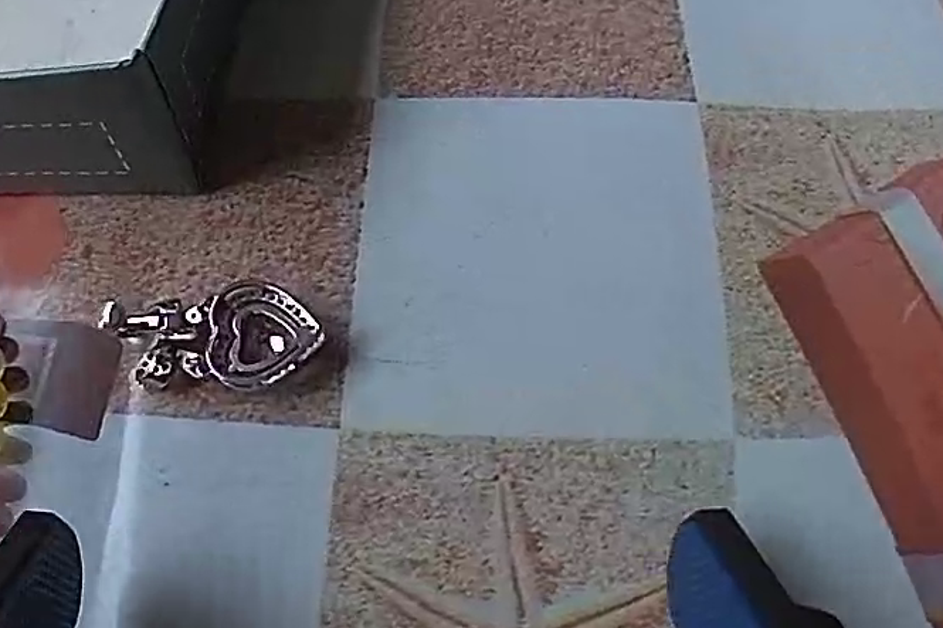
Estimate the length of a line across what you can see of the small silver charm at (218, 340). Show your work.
Real size: about 3.1 cm
Edges: (142, 353), (321, 323)
Apparent size = sqrt((321 - 142)^2 + (353 - 323)^2) = 181 px
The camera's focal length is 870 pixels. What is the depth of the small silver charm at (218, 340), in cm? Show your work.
Depth = focal length * real size / apparent size = 870 * 3.1 / 181 = 14.9 cm
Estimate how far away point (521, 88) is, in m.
0.162
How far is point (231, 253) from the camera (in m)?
0.153
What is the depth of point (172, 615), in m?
0.124
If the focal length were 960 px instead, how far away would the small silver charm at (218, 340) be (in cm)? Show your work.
Depth = focal length * real size / apparent size = 960 * 3.1 / 181 = 16.4 cm
